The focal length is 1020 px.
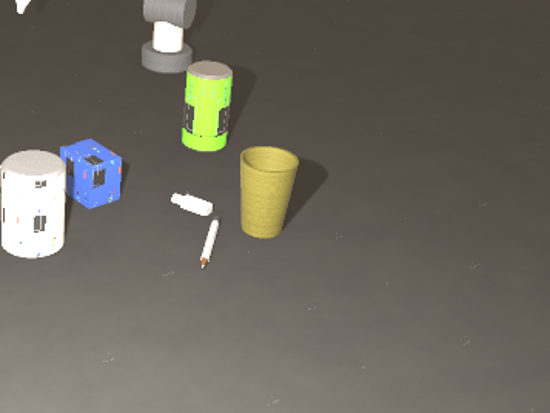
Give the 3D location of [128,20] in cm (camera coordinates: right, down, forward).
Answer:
(-28.8, -36.5, 198.6)

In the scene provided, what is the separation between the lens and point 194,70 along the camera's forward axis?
4.787ft

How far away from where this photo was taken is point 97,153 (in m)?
1.33

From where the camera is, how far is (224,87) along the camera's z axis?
1460 millimetres

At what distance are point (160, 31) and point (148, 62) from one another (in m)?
0.06

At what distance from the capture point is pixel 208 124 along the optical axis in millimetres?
1478

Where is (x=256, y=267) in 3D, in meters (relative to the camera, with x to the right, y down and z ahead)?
(-0.023, 0.073, 1.244)

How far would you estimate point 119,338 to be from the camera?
109.2cm

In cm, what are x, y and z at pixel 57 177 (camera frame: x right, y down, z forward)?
(-24.9, -3.2, 116.9)

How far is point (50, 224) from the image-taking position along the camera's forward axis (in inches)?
46.83

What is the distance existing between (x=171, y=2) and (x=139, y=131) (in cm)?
28.6

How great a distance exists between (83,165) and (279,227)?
0.26m

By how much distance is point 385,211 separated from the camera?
1.40 m

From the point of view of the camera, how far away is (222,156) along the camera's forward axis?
150.0 centimetres

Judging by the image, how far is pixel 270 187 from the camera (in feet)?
4.14
